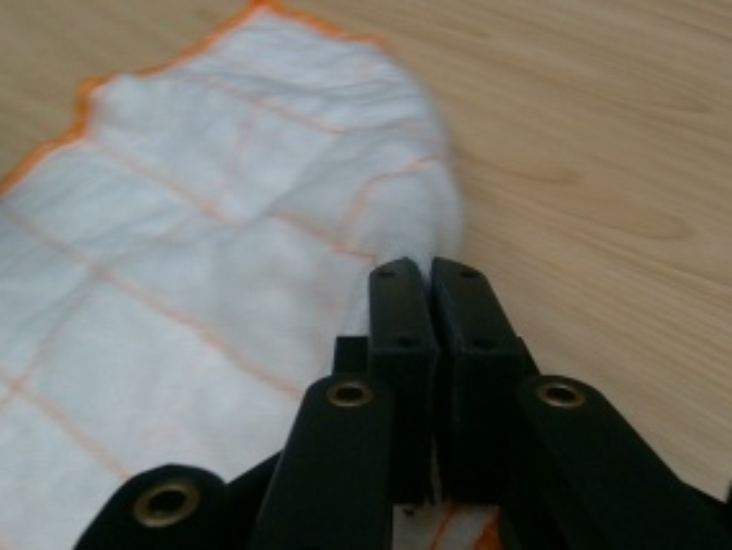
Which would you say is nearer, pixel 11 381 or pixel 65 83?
pixel 11 381

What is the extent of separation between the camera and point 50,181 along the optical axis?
0.23 m

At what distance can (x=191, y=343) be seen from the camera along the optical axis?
0.570 ft

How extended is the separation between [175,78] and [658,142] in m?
0.20

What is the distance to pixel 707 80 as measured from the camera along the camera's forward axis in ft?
0.75

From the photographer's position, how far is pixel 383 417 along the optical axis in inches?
2.67

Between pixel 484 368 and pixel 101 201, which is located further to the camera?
pixel 101 201

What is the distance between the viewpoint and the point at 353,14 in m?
0.28

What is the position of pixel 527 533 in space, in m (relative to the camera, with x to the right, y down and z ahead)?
(0.021, 0.033, 0.070)

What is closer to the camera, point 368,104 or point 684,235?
point 684,235

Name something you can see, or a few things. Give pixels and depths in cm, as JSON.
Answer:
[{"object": "cloth", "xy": [206, 232], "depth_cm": 20.1}]

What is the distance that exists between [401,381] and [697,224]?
156mm

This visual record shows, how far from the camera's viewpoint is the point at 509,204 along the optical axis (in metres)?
0.20

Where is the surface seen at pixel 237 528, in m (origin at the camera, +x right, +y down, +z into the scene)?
(-0.014, 0.028, 0.060)

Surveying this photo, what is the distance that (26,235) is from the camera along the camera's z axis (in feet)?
0.70

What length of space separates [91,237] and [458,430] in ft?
0.58

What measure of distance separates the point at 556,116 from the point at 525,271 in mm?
78

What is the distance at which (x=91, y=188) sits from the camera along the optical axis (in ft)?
0.74
